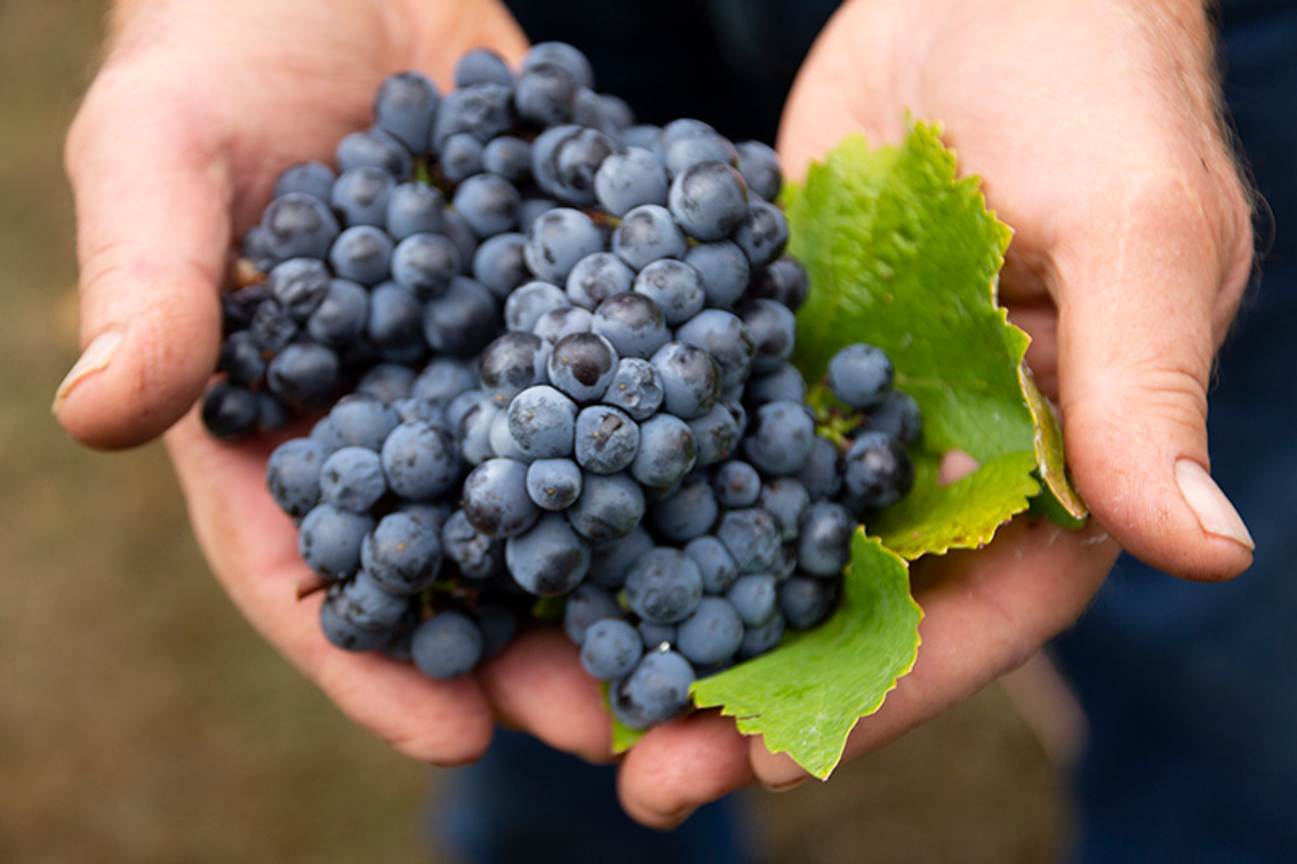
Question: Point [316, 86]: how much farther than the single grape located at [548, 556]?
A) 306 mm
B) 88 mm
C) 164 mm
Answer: B

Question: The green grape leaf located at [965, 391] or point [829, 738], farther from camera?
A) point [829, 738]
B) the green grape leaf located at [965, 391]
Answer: B

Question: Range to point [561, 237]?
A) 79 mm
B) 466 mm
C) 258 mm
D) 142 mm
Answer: C

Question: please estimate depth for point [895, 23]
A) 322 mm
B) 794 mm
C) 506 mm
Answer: A

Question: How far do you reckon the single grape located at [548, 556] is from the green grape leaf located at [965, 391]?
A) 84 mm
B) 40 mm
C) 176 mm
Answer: A

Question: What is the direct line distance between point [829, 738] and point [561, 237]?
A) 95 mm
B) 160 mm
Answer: A

